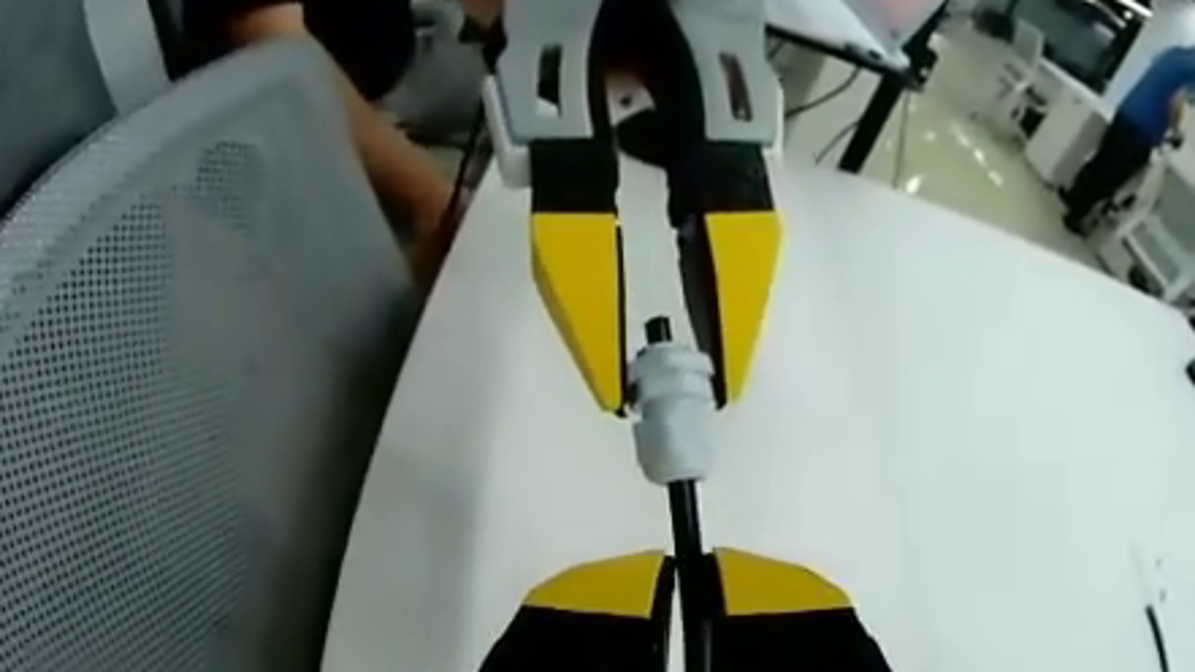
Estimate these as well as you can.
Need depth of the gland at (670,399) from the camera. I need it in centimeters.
12.7 cm.
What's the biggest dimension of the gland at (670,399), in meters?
0.033 m.
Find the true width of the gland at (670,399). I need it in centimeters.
1.8 cm.
